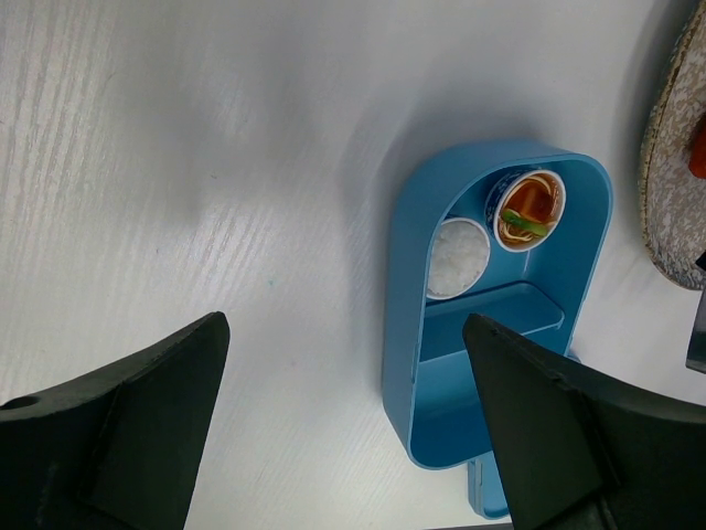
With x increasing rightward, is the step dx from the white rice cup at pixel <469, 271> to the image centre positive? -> No.
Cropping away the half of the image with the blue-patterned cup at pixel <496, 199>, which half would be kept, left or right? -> Left.
